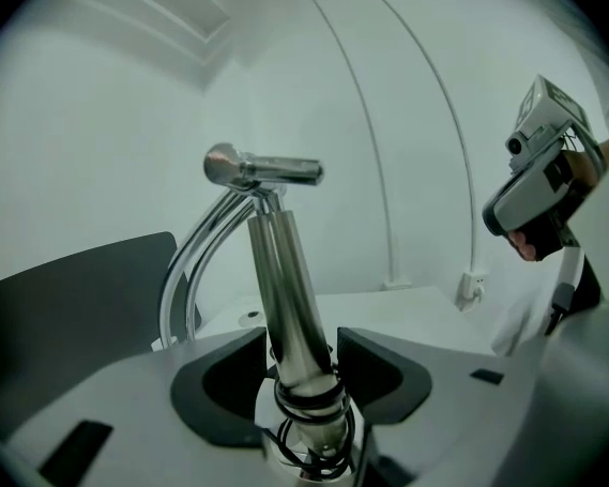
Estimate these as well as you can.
(1) Out of point (371, 194) and the shiny metal desk lamp at (286, 292), which is closer in?
Solution: the shiny metal desk lamp at (286, 292)
(2) Estimate the distance from the camera to point (259, 146). Round it.
Solution: 20 inches
(3) Say which is more distant from the camera: point (410, 294) or point (336, 238).
Solution: point (336, 238)
(4) What's the depth of point (239, 236) in this frame? Round it.
Solution: 20 inches
